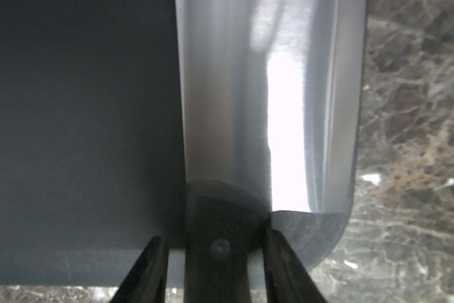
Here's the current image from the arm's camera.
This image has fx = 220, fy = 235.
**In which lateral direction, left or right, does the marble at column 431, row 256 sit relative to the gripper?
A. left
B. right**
B

